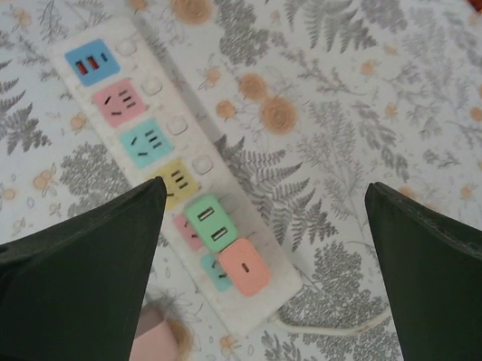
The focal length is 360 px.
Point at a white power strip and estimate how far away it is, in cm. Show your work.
Position in the image: (110, 71)
Endpoints: (84, 31), (271, 314)
Span in pixels = sqrt((271 - 84)^2 + (314 - 31)^2) = 339 px
Actual span ≈ 29.6 cm
Distance from the camera = focal length * actual span / span in pixels = 360 * 29.6 / 339 = 31.4 cm
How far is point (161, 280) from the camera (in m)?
0.318
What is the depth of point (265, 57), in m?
0.389
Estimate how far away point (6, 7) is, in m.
0.322
